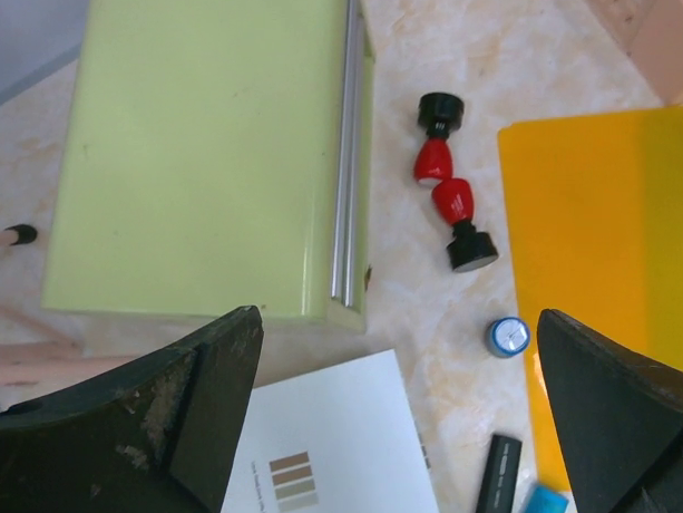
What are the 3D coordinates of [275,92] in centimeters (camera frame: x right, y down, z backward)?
(-3.6, -9.2, -27.6)

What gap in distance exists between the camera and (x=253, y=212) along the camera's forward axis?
26.2 centimetres

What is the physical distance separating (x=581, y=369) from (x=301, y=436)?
0.302 m

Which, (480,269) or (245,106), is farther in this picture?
(480,269)

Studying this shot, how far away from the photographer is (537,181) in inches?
16.41

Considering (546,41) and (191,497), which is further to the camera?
(546,41)

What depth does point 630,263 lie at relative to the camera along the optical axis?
385 mm

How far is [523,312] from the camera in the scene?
1.304ft

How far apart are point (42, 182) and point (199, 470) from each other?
0.508 m

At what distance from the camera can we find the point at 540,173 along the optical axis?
1.369ft

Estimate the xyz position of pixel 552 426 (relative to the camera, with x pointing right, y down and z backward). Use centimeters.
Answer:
(17.3, 13.9, -37.5)

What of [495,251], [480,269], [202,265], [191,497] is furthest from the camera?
[480,269]

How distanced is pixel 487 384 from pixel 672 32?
320 mm

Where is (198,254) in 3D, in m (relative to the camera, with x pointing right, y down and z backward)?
(-0.073, -0.001, -0.259)

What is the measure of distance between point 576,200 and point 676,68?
5.23 inches

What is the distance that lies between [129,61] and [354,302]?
214mm

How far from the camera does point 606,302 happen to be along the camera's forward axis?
1.258 feet

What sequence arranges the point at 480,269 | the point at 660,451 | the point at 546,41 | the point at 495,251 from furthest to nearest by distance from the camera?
the point at 546,41 > the point at 480,269 > the point at 495,251 > the point at 660,451

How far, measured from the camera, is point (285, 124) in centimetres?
27.2

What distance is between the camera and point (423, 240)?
0.429 meters

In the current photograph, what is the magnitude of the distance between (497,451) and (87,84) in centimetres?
37.5

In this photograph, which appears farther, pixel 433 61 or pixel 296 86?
pixel 433 61

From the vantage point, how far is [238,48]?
283 millimetres
